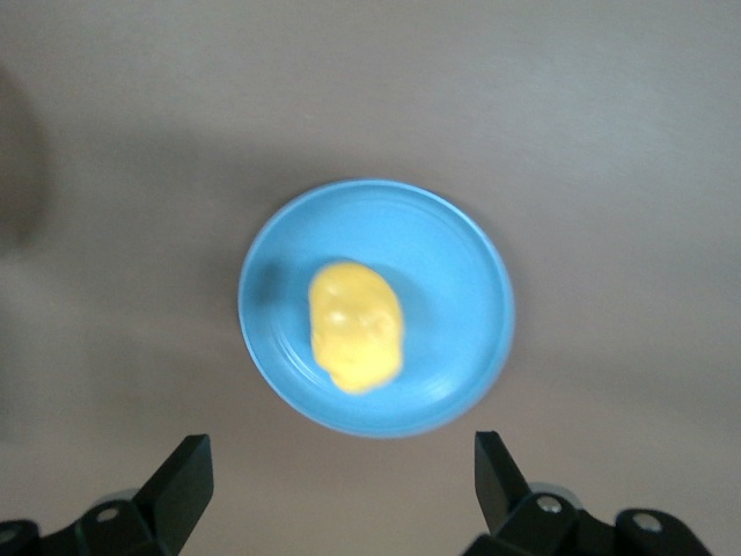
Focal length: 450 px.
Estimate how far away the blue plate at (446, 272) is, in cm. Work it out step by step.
Actual size ~ 19.9 cm
Edge pixels: (239, 308), (513, 308)
Size in the image = 513 - 239 = 274 px
Distance = focal length * actual size / size in the image = 450 * 19.9 / 274 = 32.7 cm
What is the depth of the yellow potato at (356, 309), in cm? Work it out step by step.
Actual size ~ 9.1 cm
Edge pixels: (354, 263), (360, 392)
Size in the image = sqrt((360 - 354)**2 + (392 - 263)**2) = 129 px
Distance = focal length * actual size / size in the image = 450 * 9.1 / 129 = 31.7 cm
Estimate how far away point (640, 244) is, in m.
0.311
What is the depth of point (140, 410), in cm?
39.7
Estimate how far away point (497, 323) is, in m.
0.322
